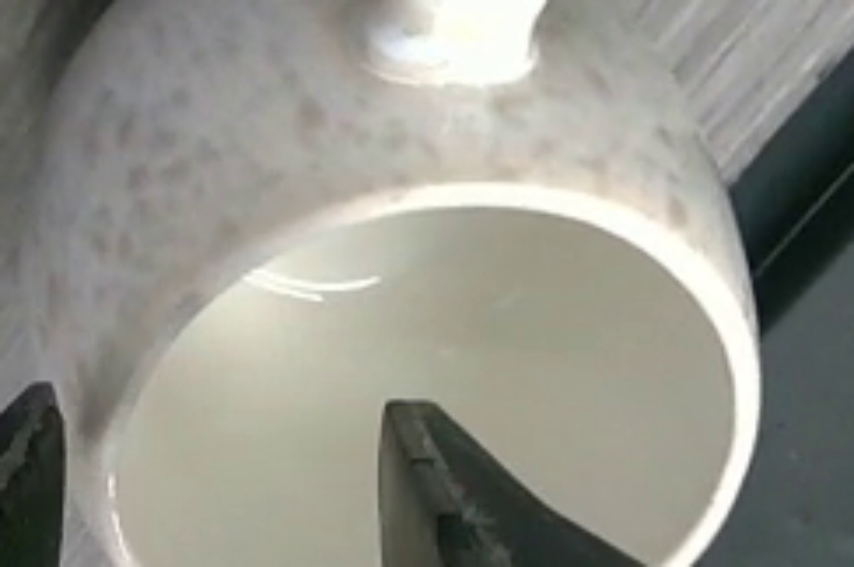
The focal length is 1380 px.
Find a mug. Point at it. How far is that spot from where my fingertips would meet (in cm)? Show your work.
Where the fingertips would meet: at (231, 414), depth ≈ 14.9 cm
Mug: at (348, 183), depth ≈ 13.9 cm
Ahead = object depth - fingertip depth = 13.9 - 14.9 = -1.0 cm
Right of the fingertips ≈ 1.2 cm
Down from the fingertips ≈ -2.4 cm
Distance = sqrt(ahead^2 + right^2 + down^2) = sqrt((-1.0)^2 + 1.2^2 + (-2.4)^2) = 2.9 cm
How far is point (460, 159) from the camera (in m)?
0.140
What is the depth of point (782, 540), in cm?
29.4
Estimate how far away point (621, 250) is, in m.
0.168
